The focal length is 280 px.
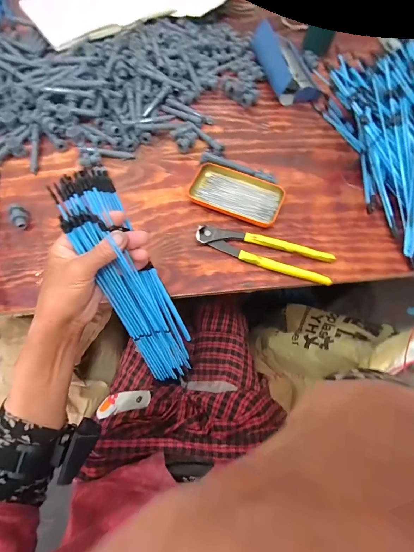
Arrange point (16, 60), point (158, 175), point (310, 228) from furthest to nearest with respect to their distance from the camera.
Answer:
point (16, 60) → point (158, 175) → point (310, 228)

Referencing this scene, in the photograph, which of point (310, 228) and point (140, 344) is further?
point (310, 228)

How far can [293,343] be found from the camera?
0.721m

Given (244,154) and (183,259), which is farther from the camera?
(244,154)

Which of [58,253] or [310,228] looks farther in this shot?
[310,228]

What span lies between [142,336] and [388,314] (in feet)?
3.023

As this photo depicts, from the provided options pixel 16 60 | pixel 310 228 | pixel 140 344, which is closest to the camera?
pixel 140 344

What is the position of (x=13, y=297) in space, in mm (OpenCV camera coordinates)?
(-282, 31, 407)

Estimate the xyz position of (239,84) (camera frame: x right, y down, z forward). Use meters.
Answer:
(0.061, -0.362, 0.526)

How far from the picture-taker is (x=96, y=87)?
50.9 centimetres

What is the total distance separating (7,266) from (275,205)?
1.383 ft

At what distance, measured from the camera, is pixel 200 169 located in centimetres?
45.5

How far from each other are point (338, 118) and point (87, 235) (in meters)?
0.504

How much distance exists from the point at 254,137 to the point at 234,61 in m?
0.206

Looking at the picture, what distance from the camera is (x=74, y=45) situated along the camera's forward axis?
1.844 ft

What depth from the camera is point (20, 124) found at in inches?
20.65

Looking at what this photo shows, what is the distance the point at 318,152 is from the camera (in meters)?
0.496

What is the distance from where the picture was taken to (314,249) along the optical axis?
1.382ft

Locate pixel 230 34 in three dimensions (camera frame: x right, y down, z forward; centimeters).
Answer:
(5.1, -51.9, 59.8)

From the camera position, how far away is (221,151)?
1.614 ft

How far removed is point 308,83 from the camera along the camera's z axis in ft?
1.865

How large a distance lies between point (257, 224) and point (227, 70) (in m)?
0.375

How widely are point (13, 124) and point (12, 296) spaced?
1.137 ft
